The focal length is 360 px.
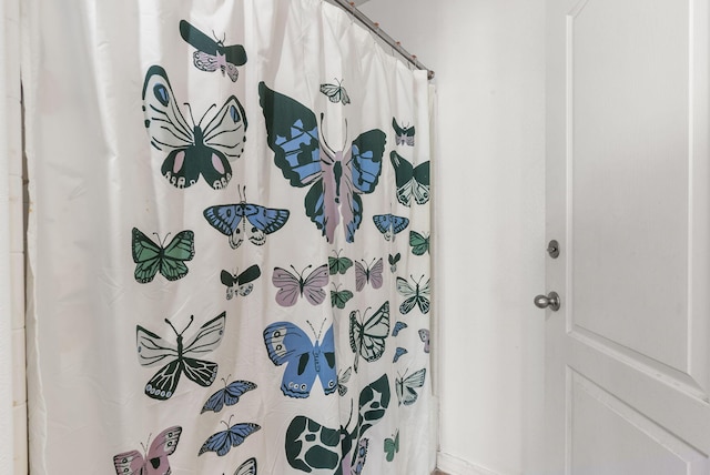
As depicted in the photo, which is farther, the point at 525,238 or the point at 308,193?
the point at 525,238

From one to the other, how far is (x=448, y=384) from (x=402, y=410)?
0.29 meters

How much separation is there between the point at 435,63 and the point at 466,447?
5.47 feet

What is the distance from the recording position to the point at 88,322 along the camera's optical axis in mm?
624

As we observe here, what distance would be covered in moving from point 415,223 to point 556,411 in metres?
0.78

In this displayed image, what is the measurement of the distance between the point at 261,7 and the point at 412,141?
0.71 meters

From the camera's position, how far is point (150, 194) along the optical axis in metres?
0.69

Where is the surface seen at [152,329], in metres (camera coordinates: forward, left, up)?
(0.69, 0.39, -0.18)

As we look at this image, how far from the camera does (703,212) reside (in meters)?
0.65

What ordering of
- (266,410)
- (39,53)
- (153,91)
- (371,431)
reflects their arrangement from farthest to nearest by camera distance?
(371,431), (266,410), (153,91), (39,53)

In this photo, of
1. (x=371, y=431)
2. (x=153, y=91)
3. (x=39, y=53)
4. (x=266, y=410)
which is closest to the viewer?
(x=39, y=53)

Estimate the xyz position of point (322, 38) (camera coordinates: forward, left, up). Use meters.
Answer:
(1.03, 0.09, 0.57)

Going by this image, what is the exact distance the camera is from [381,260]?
125cm

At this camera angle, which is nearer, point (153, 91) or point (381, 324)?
point (153, 91)

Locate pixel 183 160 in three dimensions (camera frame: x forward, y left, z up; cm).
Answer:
(74, 35, 16)

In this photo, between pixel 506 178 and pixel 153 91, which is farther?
pixel 506 178

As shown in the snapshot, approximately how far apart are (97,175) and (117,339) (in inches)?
11.4

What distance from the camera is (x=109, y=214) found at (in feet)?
2.10

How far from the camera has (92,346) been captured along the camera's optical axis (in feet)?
2.06

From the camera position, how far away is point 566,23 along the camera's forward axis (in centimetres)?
107

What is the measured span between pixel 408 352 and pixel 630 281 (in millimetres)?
799

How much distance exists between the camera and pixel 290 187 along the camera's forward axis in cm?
93

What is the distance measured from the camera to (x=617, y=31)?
872 millimetres
